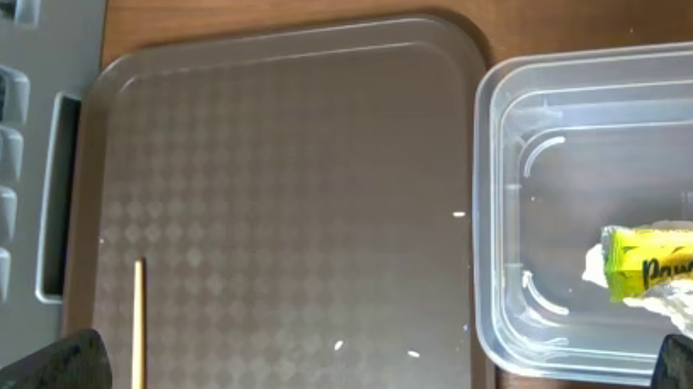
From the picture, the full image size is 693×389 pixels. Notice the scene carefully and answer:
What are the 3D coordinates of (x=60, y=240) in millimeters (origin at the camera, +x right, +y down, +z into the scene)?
(-208, 33, 411)

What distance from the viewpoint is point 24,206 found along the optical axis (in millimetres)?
385

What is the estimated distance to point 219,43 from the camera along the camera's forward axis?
405 millimetres

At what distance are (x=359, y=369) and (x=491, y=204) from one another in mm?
130

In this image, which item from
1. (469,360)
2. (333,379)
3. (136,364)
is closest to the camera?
(469,360)

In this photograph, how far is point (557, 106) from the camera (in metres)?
0.32

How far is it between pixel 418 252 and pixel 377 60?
12.9 centimetres

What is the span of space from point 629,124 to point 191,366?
1.040 feet

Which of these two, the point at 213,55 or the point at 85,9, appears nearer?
the point at 213,55

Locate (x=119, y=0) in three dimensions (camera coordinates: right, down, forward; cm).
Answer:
(-18.2, -15.6, 44.6)

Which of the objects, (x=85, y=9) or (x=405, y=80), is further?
(x=85, y=9)

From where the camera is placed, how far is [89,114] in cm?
42.8

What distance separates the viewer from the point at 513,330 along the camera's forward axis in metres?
0.31

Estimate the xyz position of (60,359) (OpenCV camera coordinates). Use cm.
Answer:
(-4.3, 2.5, 8.5)

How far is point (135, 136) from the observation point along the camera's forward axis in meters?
0.42

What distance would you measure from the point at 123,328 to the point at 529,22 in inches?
13.61

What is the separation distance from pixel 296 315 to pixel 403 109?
149 mm

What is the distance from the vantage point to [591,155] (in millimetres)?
310

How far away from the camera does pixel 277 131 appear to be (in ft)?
1.25

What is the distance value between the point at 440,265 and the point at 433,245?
1.3 centimetres

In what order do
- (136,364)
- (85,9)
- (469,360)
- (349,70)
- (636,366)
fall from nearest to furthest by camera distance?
(636,366), (469,360), (349,70), (136,364), (85,9)

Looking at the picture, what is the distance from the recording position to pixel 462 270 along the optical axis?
0.33 meters

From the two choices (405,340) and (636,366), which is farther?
(405,340)
